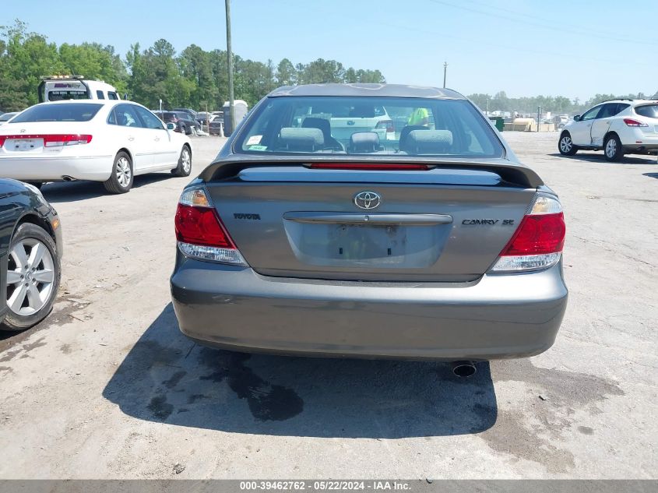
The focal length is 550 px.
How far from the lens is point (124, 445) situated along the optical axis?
2539mm

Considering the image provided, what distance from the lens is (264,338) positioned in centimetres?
252

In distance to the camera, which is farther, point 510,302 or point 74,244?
point 74,244

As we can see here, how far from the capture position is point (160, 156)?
10.6m

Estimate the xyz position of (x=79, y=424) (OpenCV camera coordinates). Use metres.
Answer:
(-1.23, 0.88, 2.70)

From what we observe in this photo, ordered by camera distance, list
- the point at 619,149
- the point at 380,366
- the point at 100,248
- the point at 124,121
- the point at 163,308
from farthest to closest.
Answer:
the point at 619,149, the point at 124,121, the point at 100,248, the point at 163,308, the point at 380,366

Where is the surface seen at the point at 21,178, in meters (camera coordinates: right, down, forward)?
(-4.60, -1.01, 8.18)

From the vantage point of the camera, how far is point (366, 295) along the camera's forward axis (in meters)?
2.41

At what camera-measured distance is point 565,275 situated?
16.9 ft

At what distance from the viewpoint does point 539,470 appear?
2387 millimetres

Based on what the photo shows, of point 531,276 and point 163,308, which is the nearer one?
point 531,276

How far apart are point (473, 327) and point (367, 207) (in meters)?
0.71

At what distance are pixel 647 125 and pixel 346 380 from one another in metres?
15.1

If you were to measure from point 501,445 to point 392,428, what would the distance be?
0.51 meters

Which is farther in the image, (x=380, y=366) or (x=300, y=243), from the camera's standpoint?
(x=380, y=366)

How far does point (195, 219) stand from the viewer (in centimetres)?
261

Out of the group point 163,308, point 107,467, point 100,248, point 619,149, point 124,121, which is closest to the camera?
point 107,467

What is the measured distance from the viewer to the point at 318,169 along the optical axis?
2547 millimetres

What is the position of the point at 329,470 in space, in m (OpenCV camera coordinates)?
(0.00, 0.97, 2.37)

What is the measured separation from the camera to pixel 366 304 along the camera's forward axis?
2408 millimetres

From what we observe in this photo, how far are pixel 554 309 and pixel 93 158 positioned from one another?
25.4 ft

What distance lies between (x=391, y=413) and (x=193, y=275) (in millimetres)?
1234

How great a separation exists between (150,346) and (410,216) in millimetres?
2070
